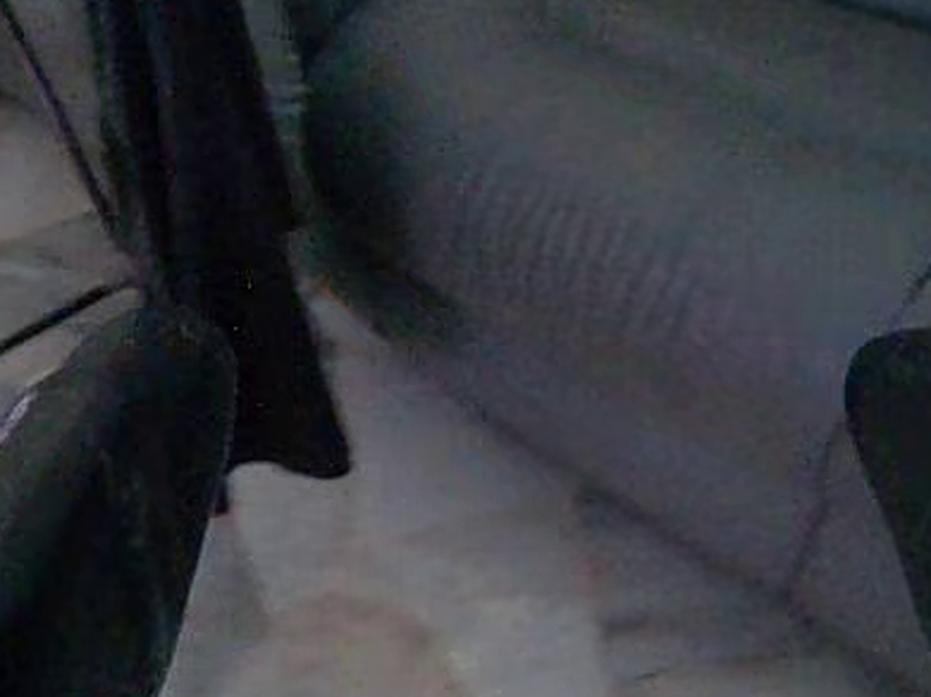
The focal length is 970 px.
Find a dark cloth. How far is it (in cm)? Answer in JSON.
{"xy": [192, 151], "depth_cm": 55.1}
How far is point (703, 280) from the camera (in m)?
0.598
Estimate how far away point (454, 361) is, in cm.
85.3
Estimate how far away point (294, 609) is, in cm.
83.9
